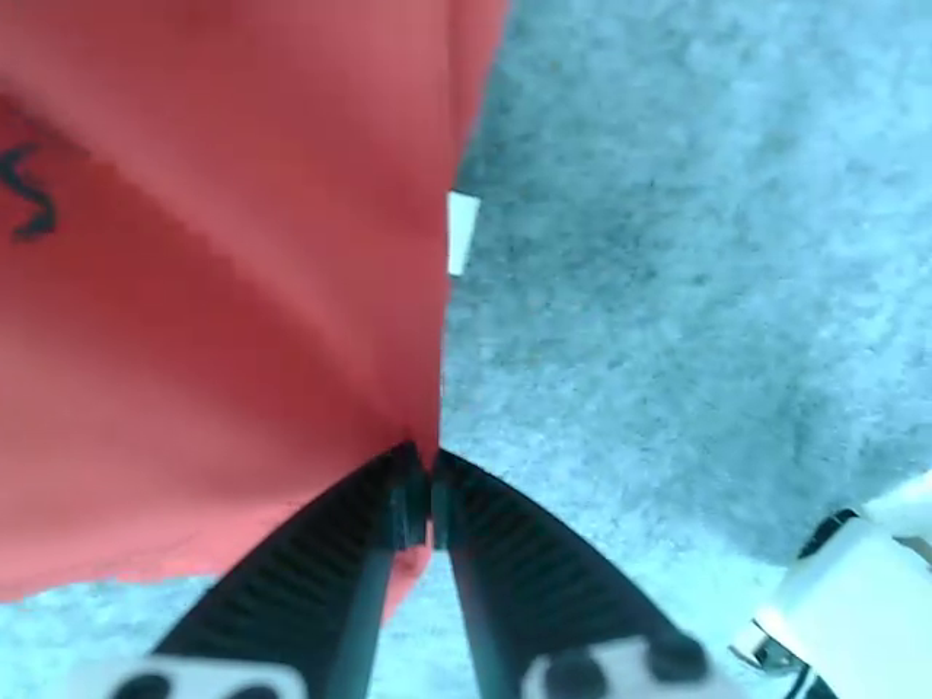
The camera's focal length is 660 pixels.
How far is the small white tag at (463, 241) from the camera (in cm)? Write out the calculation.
Real size ~ 1.5 cm
Edges: (463, 194), (463, 271)
Size in the image = 271 - 194 = 77 px
Distance from the camera = focal length * real size / size in the image = 660 * 1.5 / 77 = 12.9 cm
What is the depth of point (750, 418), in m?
0.181
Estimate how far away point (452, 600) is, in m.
0.183
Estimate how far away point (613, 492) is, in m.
0.180
